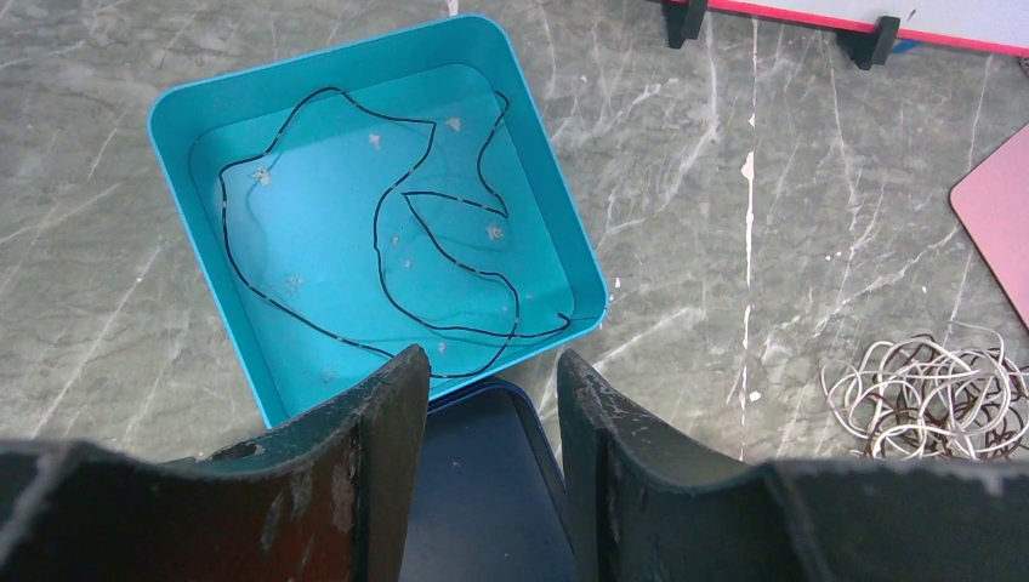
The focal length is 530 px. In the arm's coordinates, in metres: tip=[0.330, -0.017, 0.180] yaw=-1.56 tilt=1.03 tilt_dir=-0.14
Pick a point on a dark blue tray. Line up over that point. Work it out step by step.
Dark blue tray: at (487, 532)
Where the gripper would land: (432, 356)
Error right in the picture ≈ 0.036 m
Error up in the picture ≈ -0.104 m
Picture right, in the arm's axes = (cos(yaw), sin(yaw)) = (cos(-1.56), sin(-1.56)) = (0.011, -1.000)
Picture up, in the arm's axes = (-sin(yaw), cos(yaw)) = (1.000, 0.011)
Move = error right × picture right + error up × picture up = 0.036 × (0.011, -1.000) + (-0.104) × (1.000, 0.011) = (-0.104, -0.037) m
New position = tip + move = (0.330, -0.017) + (-0.104, -0.037) = (0.226, -0.054) m
Length of the move = √((-0.104)² + (-0.037)²) = 0.110 m
Lined up already (within 0.02 m)? 0.110 ≥ 0.02, so no
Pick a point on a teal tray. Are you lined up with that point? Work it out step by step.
Teal tray: at (365, 267)
Where the gripper would land: (432, 356)
Error right in the picture ≈ -0.040 m
Error up in the picture ≈ 0.051 m
Picture right, in the arm's axes = (cos(yaw), sin(yaw)) = (cos(-1.56), sin(-1.56)) = (0.011, -1.000)
Picture up, in the arm's axes = (-sin(yaw), cos(yaw)) = (1.000, 0.011)
Move = error right × picture right + error up × picture up = -0.040 × (0.011, -1.000) + 0.051 × (1.000, 0.011) = (0.051, 0.041) m
New position = tip + move = (0.330, -0.017) + (0.051, 0.041) = (0.381, 0.024) m
Length of the move = √(0.051² + 0.041²) = 0.065 m
Lined up (within 0.02 m)? 0.065 ≥ 0.02, so no
